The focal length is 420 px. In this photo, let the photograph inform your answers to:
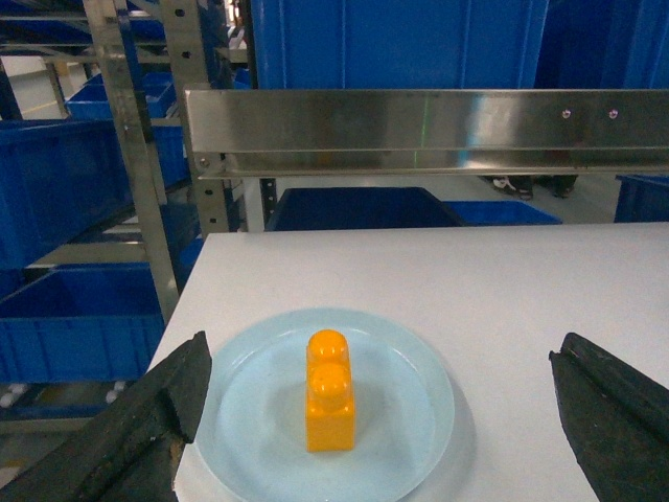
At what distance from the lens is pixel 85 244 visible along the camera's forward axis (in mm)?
658

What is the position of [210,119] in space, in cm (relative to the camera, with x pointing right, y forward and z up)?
(-14.6, 47.1, 15.7)

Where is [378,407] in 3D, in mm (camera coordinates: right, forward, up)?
(25, 302, -103)

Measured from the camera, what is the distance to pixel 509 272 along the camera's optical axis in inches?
18.53

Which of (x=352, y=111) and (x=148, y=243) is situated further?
(x=148, y=243)

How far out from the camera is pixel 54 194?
0.60m

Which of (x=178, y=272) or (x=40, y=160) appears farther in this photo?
(x=178, y=272)

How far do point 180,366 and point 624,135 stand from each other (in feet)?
1.90

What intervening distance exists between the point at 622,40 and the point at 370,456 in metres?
0.53

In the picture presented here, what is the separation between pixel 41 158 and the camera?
1.864ft

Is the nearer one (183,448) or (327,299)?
(183,448)

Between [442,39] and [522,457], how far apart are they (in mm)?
407

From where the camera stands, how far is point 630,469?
0.250 ft

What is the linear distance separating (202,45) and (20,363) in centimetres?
81.8

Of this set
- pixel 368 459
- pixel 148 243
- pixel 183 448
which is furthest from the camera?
pixel 148 243

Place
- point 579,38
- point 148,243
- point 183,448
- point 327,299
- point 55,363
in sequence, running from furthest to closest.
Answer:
point 55,363, point 148,243, point 579,38, point 327,299, point 183,448

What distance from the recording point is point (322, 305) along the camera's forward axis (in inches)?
16.22

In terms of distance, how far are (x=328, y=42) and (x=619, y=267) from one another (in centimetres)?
40.9

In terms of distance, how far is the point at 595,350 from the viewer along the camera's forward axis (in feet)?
0.29

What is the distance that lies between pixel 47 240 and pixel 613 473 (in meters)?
0.69

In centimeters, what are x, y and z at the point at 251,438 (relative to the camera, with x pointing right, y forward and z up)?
(-6.0, 27.9, -11.6)

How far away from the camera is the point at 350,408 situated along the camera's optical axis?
0.26m

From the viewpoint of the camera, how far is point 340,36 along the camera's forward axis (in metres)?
0.45
